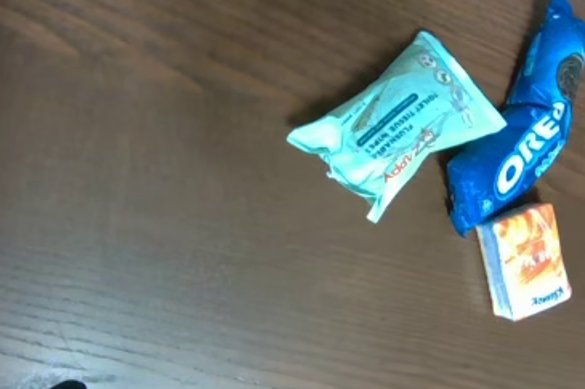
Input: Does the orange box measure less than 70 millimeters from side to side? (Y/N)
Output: Y
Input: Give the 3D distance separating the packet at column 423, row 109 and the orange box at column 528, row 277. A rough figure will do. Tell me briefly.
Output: Just about 141 millimeters.
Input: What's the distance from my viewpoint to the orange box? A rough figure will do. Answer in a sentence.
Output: Its depth is about 363 millimeters.
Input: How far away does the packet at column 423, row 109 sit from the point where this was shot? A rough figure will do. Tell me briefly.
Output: Estimated at 319 millimeters.
